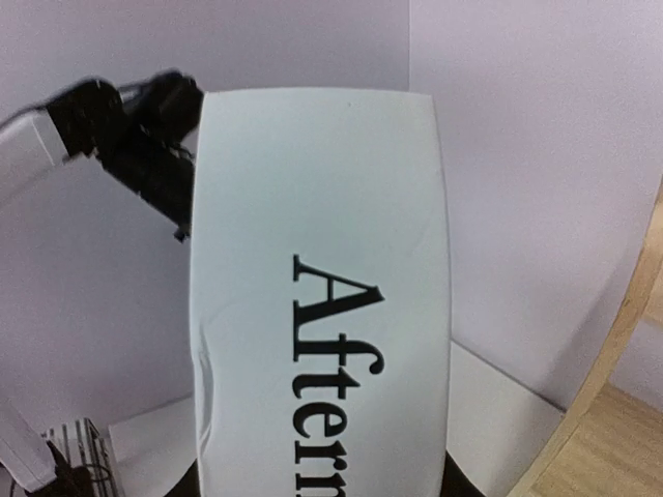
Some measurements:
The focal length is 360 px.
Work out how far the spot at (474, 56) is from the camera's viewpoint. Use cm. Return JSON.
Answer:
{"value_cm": 52.5}
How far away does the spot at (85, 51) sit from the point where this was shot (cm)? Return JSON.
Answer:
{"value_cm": 33.2}
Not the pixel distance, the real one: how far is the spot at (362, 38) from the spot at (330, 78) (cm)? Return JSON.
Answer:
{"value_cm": 10.3}
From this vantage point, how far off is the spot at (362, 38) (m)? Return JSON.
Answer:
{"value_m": 0.558}
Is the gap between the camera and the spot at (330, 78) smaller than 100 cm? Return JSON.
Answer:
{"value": true}
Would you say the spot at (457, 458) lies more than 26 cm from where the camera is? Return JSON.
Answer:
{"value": true}
